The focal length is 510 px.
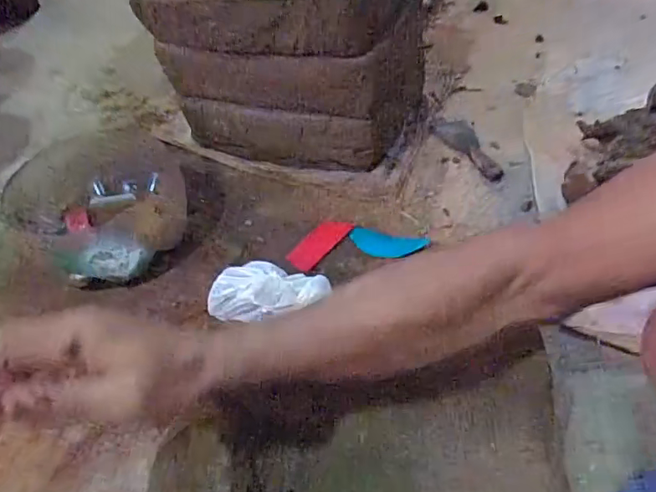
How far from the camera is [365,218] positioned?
2.616 ft

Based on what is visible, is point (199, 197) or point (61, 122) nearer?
point (199, 197)

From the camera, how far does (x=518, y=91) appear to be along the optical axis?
0.980m

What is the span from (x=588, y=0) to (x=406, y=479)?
120.9cm

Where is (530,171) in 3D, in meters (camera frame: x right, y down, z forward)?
(0.318, -0.116, 0.813)

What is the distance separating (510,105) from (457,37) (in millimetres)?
209

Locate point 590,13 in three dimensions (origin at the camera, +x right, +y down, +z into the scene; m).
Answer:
(0.612, -0.543, 1.212)

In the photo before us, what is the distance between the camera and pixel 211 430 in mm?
458

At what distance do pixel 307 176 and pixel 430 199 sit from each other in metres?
0.206

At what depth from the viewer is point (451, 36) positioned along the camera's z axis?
106.0 centimetres

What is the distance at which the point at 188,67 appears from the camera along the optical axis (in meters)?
0.823

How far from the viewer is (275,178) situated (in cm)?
87.0

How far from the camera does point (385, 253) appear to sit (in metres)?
0.732

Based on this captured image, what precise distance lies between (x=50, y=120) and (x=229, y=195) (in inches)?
23.36

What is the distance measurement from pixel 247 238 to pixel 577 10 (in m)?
0.967

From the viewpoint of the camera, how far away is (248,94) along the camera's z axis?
33.16 inches

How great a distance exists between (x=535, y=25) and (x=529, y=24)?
22 mm

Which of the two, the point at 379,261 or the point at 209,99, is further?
the point at 209,99

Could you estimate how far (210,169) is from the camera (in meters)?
0.890

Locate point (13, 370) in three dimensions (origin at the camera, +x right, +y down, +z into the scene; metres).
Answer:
(-0.178, 0.070, 0.288)

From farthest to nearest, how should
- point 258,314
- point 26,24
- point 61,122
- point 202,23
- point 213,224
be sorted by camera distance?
point 26,24 > point 61,122 > point 213,224 > point 202,23 > point 258,314

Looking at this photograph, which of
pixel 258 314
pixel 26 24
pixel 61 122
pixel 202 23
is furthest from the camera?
pixel 26 24

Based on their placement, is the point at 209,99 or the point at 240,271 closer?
the point at 240,271
